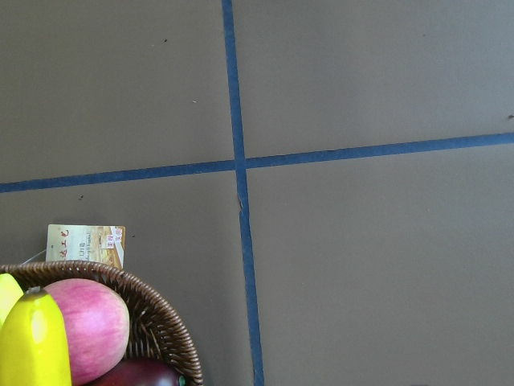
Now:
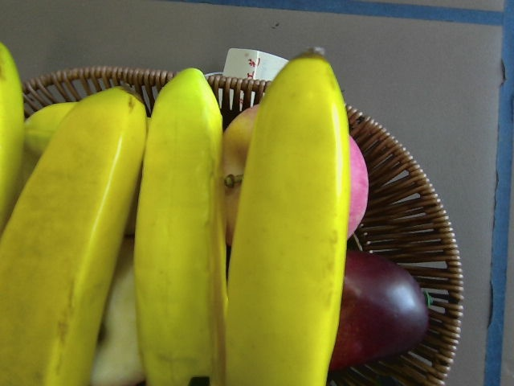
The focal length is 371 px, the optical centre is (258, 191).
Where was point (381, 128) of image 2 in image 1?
[136, 279]
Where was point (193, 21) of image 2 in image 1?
[24, 204]
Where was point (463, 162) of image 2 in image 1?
[221, 272]
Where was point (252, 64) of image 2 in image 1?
[63, 235]
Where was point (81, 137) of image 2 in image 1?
out of view
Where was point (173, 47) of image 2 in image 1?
[13, 225]
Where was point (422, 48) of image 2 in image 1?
[183, 196]
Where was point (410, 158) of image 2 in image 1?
[156, 297]
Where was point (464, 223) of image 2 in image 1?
[229, 315]
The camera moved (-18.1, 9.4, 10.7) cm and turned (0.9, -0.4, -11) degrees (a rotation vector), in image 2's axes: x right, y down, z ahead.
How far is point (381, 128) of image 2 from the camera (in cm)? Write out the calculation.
In image 1: (136, 279)
Lens distortion: small
Corrected for the turn = (136, 279) rotated by (-0.9, 0.4, 11) degrees = (123, 260)
Shift in x = 123 - 381 = -258 px
Pixels from centre = 123 - 258 = -135 px
Depth = (focal length * move right - pixels from centre * move ahead) / shift = (371 * (-18.1) - (-135) * 10.7) / (-258) = (-6715.1 - (-1444.5)) / (-258) = -5270.6 / (-258) = 20.4 cm
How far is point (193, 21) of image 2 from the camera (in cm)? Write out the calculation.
In image 1: (24, 204)
Lens distortion: small
Corrected for the turn = (24, 204) rotated by (-0.9, 0.4, 11) degrees = (29, 165)
Shift in x = 29 - 193 = -164 px
Pixels from centre = 29 - 258 = -229 px
Depth = (focal length * move right - pixels from centre * move ahead) / shift = (371 * (-18.1) - (-229) * 10.7) / (-164) = (-6715.1 - (-2450.3)) / (-164) = -4264.8 / (-164) = 26.0 cm
